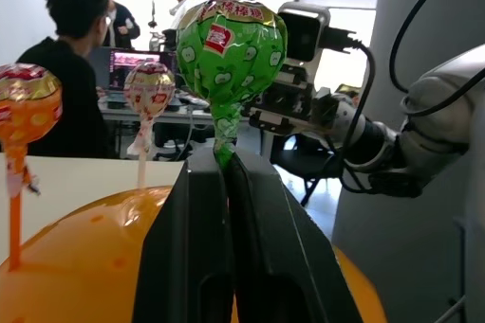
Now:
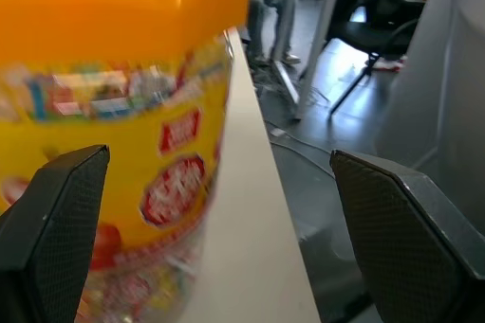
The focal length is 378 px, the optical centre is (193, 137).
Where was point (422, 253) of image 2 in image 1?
on the gripper
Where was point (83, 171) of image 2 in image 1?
on the gripper
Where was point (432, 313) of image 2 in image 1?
on the gripper
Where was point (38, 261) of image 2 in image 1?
on the gripper
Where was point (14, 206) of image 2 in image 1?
on the gripper
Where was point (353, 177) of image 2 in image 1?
on the gripper
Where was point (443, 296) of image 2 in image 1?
on the gripper
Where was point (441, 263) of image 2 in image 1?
on the gripper
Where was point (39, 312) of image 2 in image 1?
on the gripper
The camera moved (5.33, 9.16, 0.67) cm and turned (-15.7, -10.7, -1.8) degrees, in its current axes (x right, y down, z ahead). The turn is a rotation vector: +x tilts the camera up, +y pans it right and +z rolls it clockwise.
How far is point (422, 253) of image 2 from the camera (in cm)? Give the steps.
In image 1: it moves with the camera, so can't triangulate
Depth by eye ≈ 6.5 cm
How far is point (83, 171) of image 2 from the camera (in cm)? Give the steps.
In image 1: it moves with the camera, so can't triangulate
Depth by eye ≈ 8.1 cm
